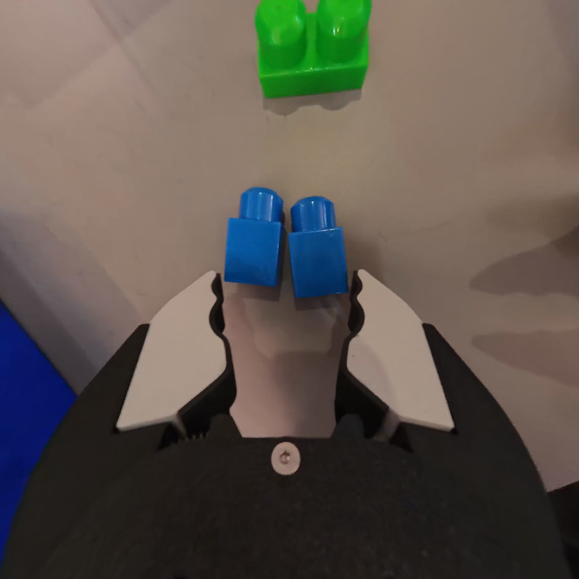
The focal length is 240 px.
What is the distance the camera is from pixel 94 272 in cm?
18.5

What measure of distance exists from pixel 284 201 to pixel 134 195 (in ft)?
0.361

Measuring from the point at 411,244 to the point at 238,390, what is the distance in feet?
0.534

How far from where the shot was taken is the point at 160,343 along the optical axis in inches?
3.17

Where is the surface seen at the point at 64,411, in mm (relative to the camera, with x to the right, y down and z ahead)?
(-167, 91, 181)

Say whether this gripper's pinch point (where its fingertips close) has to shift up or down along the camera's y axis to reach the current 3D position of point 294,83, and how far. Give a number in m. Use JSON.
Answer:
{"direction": "up", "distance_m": 0.116}

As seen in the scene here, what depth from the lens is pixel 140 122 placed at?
0.171 m

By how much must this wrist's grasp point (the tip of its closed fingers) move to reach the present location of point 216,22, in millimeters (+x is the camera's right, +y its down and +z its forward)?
(-47, -166, 16)

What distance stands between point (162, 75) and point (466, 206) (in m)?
0.222

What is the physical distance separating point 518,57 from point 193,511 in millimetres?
256

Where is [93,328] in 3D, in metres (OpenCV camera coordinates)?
(-0.154, 0.030, 0.190)

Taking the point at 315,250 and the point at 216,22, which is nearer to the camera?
the point at 315,250

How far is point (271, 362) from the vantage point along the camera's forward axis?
0.591 ft

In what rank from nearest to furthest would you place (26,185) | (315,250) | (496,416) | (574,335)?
1. (496,416)
2. (315,250)
3. (574,335)
4. (26,185)

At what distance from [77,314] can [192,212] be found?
0.124 meters

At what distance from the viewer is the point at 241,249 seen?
0.142m

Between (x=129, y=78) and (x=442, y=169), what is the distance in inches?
8.67

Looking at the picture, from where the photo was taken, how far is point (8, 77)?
17.6 cm

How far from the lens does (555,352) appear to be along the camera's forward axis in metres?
0.160

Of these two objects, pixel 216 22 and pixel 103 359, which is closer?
pixel 216 22

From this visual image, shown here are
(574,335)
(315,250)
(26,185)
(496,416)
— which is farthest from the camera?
(26,185)

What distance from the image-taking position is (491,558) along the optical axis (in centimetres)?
3.8

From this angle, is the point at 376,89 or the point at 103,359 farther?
the point at 103,359

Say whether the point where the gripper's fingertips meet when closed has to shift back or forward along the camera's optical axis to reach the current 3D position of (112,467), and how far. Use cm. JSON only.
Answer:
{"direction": "back", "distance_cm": 9.2}

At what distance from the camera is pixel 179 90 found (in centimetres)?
16.6

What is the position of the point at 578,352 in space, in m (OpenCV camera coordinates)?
(0.189, 0.042, 0.159)

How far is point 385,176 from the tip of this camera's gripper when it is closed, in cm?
9.2
